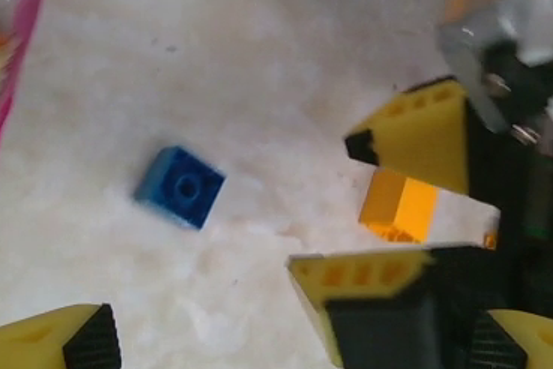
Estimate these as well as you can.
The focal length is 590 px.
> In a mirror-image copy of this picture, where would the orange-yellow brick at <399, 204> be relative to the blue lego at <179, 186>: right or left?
left
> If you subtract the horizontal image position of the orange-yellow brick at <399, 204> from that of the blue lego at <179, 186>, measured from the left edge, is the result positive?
no
